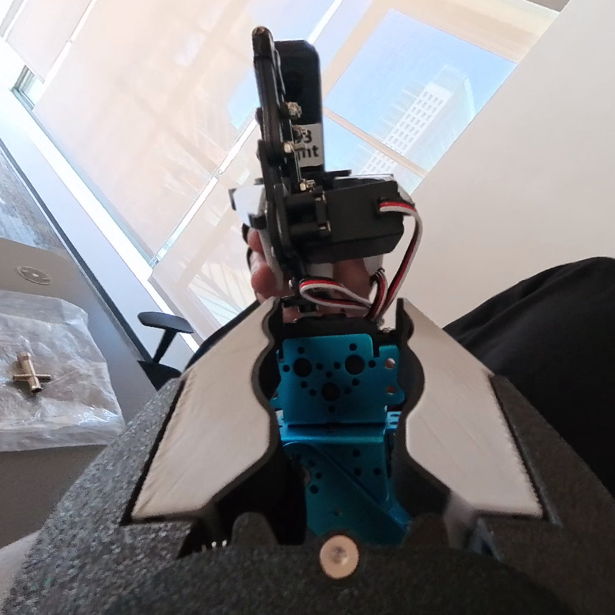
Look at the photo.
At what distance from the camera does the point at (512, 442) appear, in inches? about 2.7 in
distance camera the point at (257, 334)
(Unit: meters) about 0.110 m
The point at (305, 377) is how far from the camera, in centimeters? about 13.4 cm
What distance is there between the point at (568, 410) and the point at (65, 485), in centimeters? about 39.1 cm
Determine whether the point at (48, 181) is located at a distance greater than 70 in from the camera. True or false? true
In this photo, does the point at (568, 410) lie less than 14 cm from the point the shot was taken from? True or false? false
